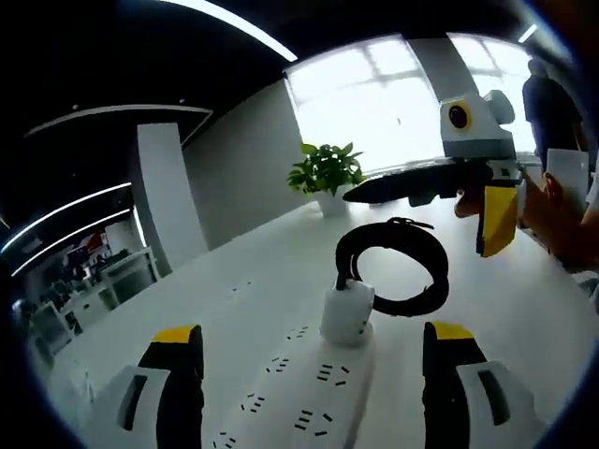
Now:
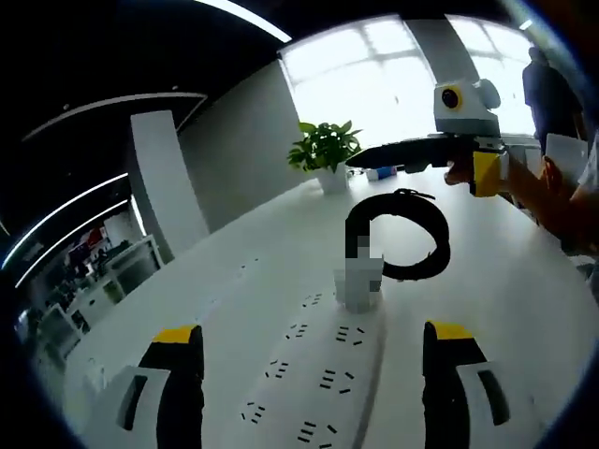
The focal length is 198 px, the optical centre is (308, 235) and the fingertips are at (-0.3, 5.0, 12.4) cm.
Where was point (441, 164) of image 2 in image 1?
[450, 194]
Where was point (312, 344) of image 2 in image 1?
[292, 381]
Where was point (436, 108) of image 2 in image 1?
[443, 128]
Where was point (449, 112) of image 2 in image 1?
[458, 133]
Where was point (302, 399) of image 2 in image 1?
[275, 437]
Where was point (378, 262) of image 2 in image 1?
[368, 296]
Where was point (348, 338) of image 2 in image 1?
[331, 377]
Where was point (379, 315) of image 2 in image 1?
[368, 351]
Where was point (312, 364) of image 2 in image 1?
[290, 402]
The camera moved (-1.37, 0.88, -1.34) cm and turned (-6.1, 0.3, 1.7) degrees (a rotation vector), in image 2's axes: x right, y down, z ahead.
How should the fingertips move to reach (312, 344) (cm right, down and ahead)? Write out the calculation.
Match in image 1: (292, 381)
Lens distortion: too large to triangulate
Depth by eye ≈ 15.0 cm
Right of the camera ≈ 0.3 cm
Down from the camera ≈ 9.3 cm
Offset = (right, down, depth) − fingertips = (0.3, 9.3, 15.0) − (-0.3, 5.0, 12.4) = (0.6, 4.3, 2.6) cm
Would closing now pinch that exact spot? no
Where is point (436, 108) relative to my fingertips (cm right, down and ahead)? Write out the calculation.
Match in image 1: (443, 128)
Lens distortion: too large to triangulate
Depth by eye ≈ 16.4 cm
Right of the camera ≈ 15.6 cm
Down from the camera ≈ -15.5 cm
Offset = (right, down, depth) − fingertips = (15.6, -15.5, 16.4) − (-0.3, 5.0, 12.4) = (15.9, -20.5, 4.0) cm
Would closing now pinch that exact spot? no
